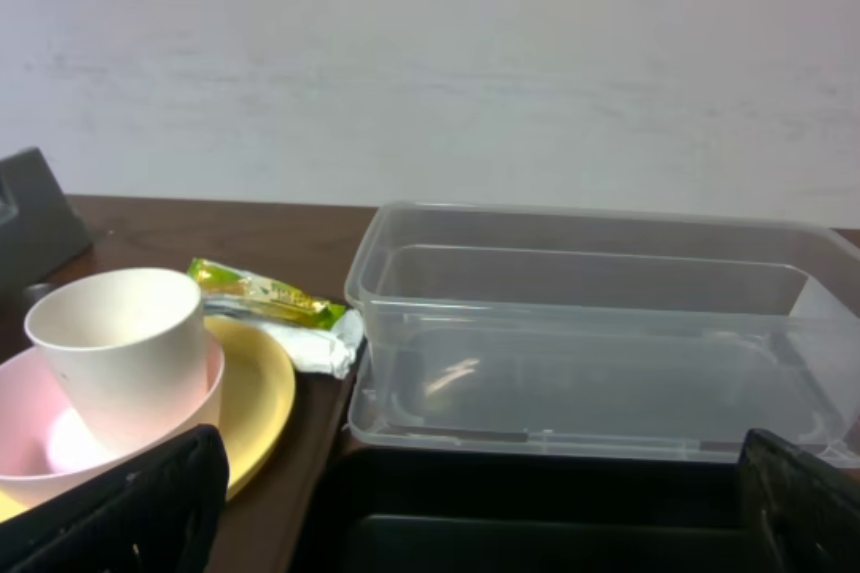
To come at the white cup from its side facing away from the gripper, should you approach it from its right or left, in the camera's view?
left
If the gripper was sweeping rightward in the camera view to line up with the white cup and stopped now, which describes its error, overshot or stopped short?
overshot
